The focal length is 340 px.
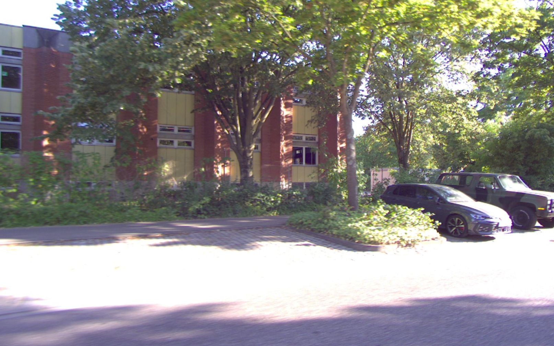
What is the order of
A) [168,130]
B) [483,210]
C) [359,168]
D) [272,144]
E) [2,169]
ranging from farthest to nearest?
[272,144], [168,130], [359,168], [2,169], [483,210]

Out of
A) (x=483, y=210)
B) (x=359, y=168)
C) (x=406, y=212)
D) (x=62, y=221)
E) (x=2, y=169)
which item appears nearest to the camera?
(x=406, y=212)

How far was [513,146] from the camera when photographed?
25.1 metres

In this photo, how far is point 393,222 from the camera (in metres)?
8.61

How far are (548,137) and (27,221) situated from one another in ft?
97.5

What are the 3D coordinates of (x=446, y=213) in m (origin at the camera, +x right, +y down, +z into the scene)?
(5.15, 1.18, 10.16)

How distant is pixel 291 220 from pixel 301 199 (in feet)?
14.6

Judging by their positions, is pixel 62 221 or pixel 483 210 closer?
pixel 483 210

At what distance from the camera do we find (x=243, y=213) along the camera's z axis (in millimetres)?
13162

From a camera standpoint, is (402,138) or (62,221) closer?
(62,221)

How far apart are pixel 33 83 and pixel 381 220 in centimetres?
2065

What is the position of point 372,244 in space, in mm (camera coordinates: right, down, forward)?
(2172, 1567, 7653)

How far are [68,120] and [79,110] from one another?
103 centimetres

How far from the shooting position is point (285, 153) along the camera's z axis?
999 inches

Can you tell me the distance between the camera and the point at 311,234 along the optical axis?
9179mm

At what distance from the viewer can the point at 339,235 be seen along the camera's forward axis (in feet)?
27.6

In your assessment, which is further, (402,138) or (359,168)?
(402,138)

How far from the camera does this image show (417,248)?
773 cm

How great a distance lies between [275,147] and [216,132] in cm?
436

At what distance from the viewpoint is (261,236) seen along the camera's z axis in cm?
879

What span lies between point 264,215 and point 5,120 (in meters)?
17.0

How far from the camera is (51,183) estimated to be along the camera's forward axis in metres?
11.7

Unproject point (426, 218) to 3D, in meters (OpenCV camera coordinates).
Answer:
(4.12, 1.20, 9.21)
